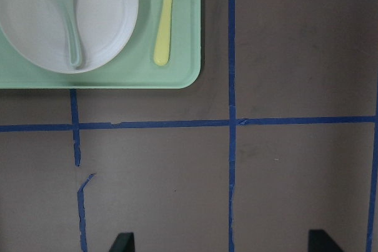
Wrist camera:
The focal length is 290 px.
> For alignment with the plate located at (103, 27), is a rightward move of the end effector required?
No.
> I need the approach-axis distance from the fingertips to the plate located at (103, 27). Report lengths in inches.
11.2 in.
